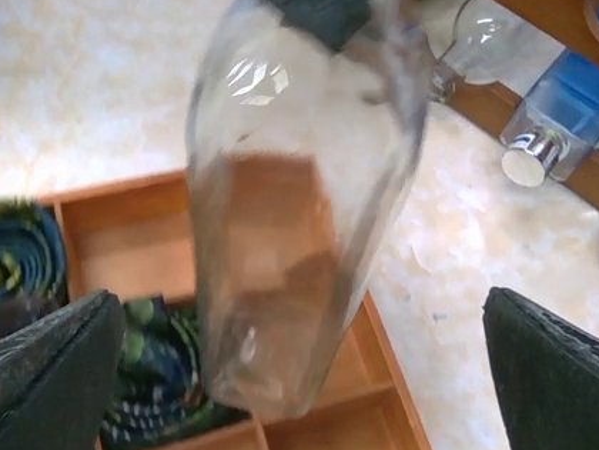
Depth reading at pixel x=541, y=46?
The depth is 53.0 centimeters.
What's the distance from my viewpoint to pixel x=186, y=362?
Its depth is about 33.6 centimeters.
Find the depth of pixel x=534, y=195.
That's 49.7 centimeters.
